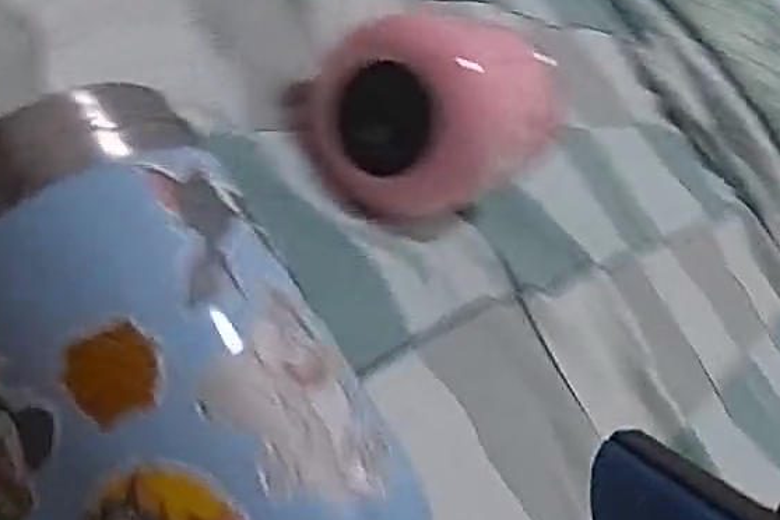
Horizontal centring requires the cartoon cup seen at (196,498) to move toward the right.
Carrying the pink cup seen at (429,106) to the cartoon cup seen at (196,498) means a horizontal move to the left in the frame.
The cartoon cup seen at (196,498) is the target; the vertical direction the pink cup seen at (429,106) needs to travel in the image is down.
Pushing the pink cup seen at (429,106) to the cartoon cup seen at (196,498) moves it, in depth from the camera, closer
